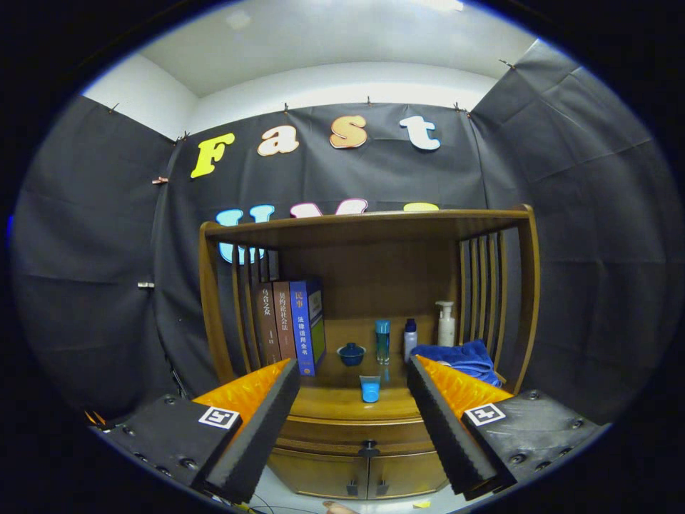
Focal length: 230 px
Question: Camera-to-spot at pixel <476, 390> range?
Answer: About 3 in.

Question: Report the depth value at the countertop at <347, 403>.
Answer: About 14 in.

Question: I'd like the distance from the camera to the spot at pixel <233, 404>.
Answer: About 3 in.

